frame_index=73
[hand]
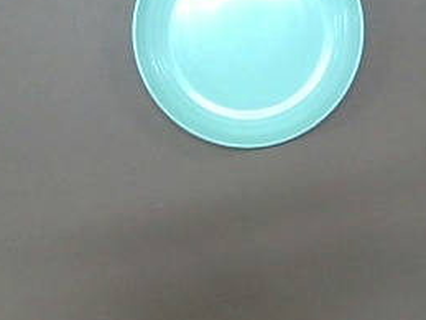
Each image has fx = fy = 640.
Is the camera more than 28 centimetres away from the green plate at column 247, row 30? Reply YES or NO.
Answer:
YES
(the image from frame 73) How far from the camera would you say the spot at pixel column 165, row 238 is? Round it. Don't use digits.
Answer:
fifty-nine centimetres
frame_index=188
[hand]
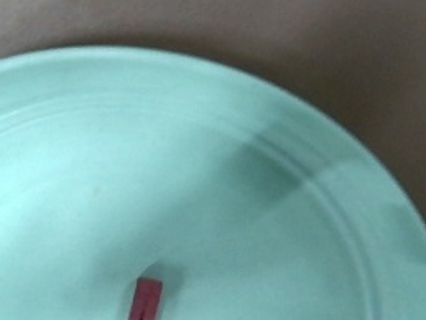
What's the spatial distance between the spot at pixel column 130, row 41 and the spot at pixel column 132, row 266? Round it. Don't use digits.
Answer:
seven centimetres
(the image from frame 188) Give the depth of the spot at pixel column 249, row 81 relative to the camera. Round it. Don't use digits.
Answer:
sixteen centimetres
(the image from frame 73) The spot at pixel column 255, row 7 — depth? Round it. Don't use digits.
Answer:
fifty-five centimetres
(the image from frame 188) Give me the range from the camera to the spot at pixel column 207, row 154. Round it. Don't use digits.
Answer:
eighteen centimetres
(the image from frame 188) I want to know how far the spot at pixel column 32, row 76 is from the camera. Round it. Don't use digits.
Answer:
seventeen centimetres
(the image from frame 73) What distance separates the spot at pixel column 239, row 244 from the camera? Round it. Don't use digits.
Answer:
fifty-nine centimetres
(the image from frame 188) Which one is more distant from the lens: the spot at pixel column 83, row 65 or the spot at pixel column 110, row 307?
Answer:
the spot at pixel column 110, row 307
